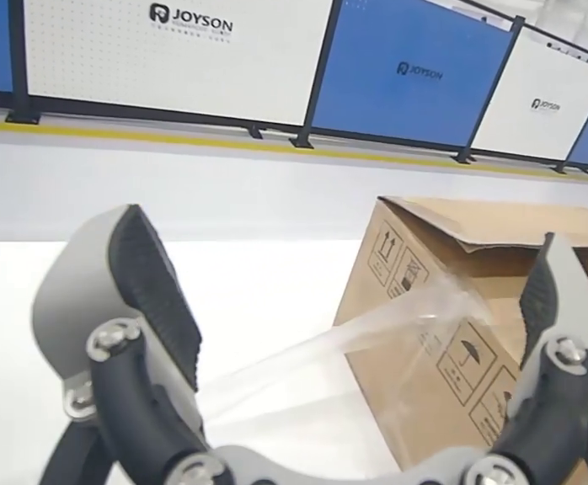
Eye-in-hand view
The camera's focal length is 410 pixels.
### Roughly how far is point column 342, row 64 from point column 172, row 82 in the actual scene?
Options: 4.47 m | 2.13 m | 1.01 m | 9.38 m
1.01 m

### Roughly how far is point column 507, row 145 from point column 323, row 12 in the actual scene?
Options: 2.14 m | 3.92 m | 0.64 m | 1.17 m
2.14 m

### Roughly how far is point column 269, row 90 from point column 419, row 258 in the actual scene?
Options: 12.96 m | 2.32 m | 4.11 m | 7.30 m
2.32 m

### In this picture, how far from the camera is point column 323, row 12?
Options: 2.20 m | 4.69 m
2.20 m

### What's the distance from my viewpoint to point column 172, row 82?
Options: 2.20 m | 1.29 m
2.20 m

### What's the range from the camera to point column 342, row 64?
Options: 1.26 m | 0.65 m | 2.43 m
2.43 m

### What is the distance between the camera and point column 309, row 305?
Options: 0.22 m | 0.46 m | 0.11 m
0.46 m

